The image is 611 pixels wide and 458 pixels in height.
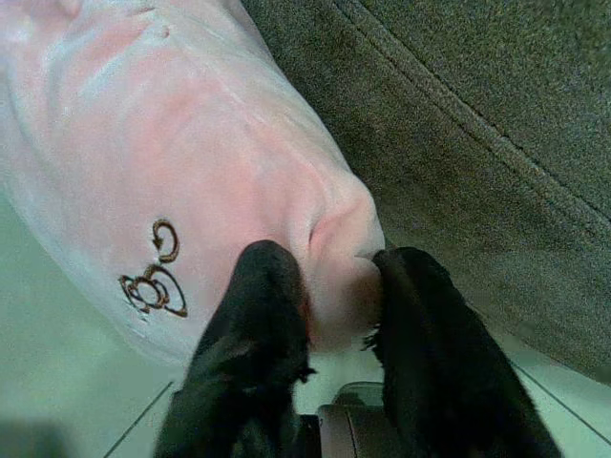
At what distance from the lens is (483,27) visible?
0.108 meters

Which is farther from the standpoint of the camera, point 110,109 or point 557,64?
point 110,109

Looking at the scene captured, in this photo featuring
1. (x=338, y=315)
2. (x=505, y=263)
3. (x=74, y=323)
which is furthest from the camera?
(x=74, y=323)

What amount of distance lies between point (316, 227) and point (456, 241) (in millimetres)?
101

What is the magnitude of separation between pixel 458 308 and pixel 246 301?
3.9cm

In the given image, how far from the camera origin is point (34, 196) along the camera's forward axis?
161mm

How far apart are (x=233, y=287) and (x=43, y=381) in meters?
0.474

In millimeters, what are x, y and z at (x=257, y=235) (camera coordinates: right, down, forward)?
(-13, 2, 101)

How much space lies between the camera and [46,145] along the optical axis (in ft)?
0.473

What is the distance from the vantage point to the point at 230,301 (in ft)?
0.238

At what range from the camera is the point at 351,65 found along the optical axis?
0.133 metres

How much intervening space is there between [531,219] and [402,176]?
0.166 ft

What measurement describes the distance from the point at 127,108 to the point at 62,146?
0.116ft

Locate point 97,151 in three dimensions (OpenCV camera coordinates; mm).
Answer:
(-70, -26, 129)

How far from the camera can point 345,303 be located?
0.091 meters

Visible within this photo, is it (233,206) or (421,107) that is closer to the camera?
(233,206)

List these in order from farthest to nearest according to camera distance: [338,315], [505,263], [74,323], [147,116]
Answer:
[74,323], [505,263], [147,116], [338,315]

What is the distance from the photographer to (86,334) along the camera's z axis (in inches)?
17.33

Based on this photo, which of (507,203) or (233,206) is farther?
(507,203)

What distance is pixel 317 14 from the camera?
131 mm

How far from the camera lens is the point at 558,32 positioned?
0.323ft

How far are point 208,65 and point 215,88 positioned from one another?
0.037 ft

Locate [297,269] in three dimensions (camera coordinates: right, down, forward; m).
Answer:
(-0.002, 0.010, 0.090)
